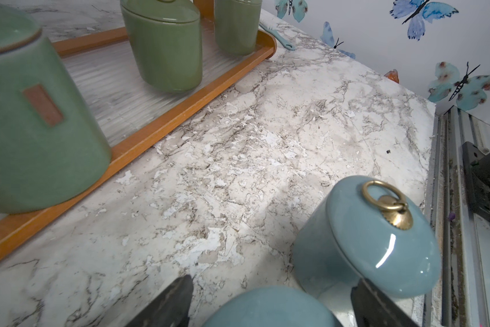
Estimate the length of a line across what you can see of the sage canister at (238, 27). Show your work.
Real size ≈ 7.2 cm
Opposite edges: (214, 27), (257, 27)
Size in pixels = 257 − 214 = 43 px
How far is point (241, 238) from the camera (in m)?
0.172
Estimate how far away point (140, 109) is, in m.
0.229
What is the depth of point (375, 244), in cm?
10.1
